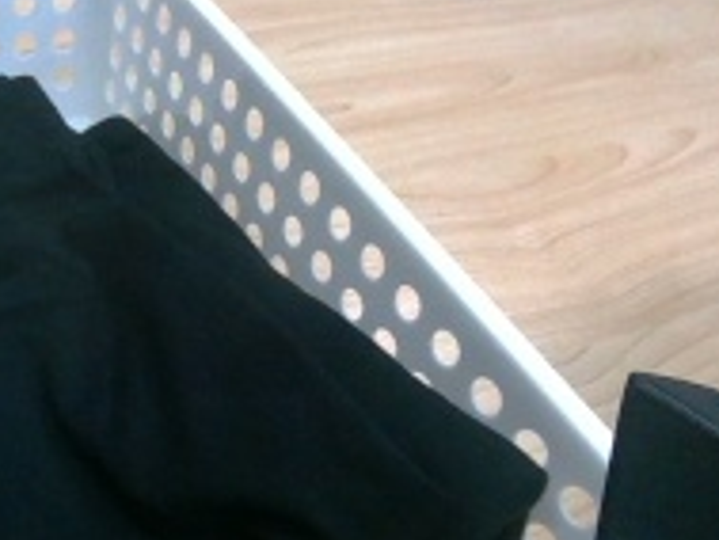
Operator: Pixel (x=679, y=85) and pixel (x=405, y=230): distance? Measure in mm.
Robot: Close to 329 millimeters.
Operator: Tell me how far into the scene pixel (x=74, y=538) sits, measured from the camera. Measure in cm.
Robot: Maybe 17 centimeters.
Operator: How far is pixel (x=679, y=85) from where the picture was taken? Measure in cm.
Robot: I'd say 48 centimeters.
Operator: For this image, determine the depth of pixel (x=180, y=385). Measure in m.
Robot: I'd estimate 0.18 meters.
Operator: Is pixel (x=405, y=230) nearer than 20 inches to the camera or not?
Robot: yes
